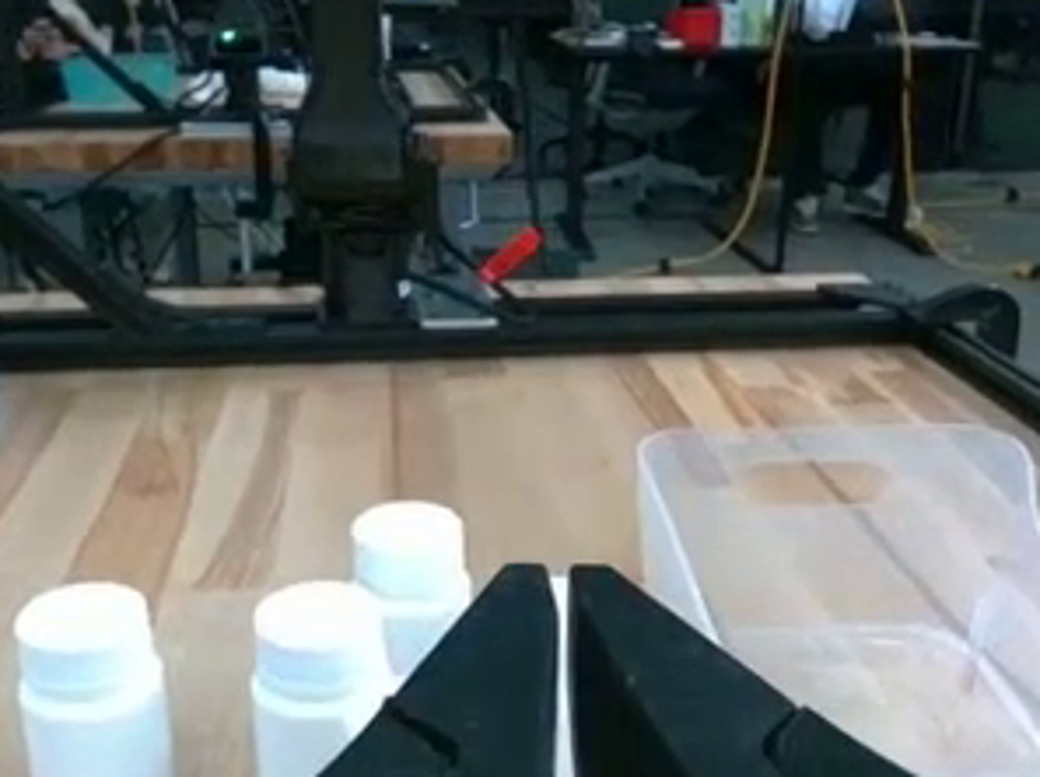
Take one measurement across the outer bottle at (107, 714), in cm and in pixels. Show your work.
Physical size ≈ 3.8 cm
Opposite edges: (26, 727), (165, 705)
Size in the image = √((165 - 26)² + (727 - 705)²) = 141 px
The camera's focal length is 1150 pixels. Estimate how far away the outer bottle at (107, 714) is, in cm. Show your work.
Depth = focal length × physical size / size in the image = 1150 × 3.8 / 141 = 31.0 cm
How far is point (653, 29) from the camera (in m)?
4.446
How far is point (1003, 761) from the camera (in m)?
0.367
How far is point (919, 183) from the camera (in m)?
5.158
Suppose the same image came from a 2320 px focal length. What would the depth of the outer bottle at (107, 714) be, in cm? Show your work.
Depth = focal length × physical size / size in the image = 2320 × 3.8 / 141 = 62.5 cm
